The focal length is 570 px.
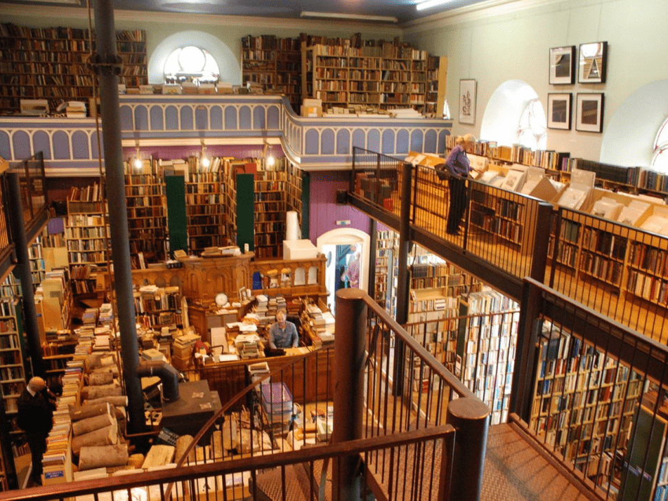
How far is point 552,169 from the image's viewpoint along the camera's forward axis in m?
9.69

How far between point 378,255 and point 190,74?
7.16 metres

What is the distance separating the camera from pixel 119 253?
22.2ft

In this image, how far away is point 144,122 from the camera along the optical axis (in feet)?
38.3

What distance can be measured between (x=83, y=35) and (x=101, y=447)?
10.9 meters

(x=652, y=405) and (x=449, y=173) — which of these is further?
(x=449, y=173)

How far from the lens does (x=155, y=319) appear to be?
33.5 ft

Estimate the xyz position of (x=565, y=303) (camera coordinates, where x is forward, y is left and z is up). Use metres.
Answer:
(3.33, -1.37, -0.32)

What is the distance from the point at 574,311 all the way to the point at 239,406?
5.27 m

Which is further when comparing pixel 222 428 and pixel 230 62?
pixel 230 62

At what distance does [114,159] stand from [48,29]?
29.0 ft

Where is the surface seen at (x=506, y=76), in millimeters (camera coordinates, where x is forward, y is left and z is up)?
(11042, -3391, 3418)

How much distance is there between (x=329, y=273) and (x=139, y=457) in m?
6.83

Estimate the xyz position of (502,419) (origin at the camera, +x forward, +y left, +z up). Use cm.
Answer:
(896, -268, -269)

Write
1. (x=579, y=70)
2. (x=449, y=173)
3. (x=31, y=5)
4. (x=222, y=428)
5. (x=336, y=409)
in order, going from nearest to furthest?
(x=336, y=409)
(x=222, y=428)
(x=449, y=173)
(x=579, y=70)
(x=31, y=5)

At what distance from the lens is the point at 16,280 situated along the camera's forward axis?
31.0 feet

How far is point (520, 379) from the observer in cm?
388

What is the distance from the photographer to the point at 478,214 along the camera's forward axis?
769 centimetres

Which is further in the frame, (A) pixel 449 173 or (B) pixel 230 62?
(B) pixel 230 62

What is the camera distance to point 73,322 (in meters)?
11.5

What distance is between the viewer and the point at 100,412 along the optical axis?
20.8 feet

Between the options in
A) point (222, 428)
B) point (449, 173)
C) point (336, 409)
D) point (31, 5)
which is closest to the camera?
point (336, 409)

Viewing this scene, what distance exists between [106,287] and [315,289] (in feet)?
13.3
